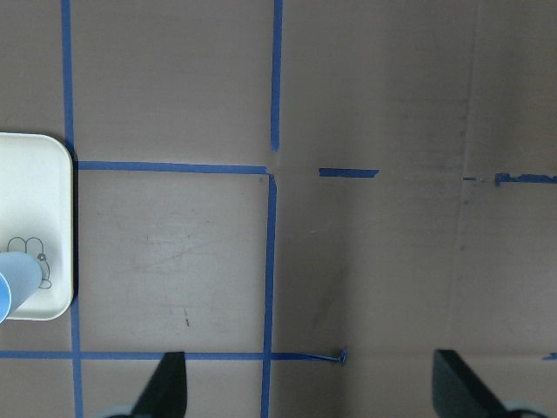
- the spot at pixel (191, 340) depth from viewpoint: 51 cm
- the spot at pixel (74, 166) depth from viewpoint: 47 cm
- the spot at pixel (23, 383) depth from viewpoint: 51 cm
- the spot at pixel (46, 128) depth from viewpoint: 47 cm
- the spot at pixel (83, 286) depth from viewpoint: 49 cm
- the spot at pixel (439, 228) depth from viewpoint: 51 cm
